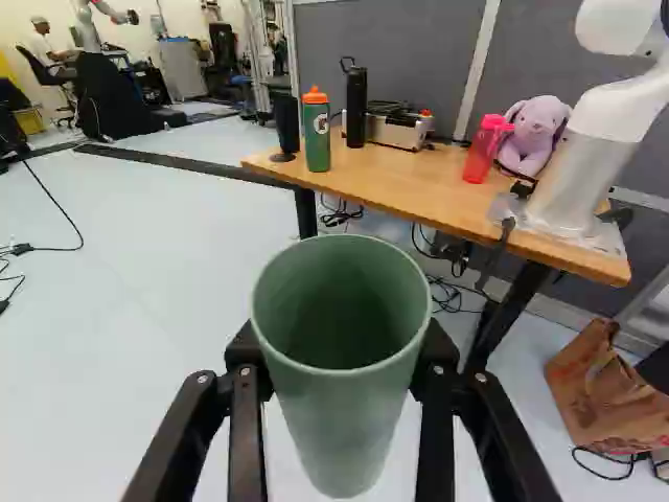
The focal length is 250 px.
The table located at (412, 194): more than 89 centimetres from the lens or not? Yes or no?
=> No
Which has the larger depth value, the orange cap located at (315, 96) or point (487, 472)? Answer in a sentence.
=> Comparing point (487, 472) and the orange cap located at (315, 96), the more distant object is the orange cap located at (315, 96).
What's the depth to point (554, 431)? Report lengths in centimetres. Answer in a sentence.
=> The estimated depth of point (554, 431) from the camera is 83.1 centimetres.
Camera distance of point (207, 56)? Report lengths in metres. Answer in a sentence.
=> The camera sees point (207, 56) at a depth of 5.323 metres.
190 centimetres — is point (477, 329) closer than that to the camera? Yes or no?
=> Yes
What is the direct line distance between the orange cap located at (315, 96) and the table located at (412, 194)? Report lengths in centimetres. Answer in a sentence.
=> The Euclidean distance from the orange cap located at (315, 96) to the table located at (412, 194) measures 35.6 centimetres.
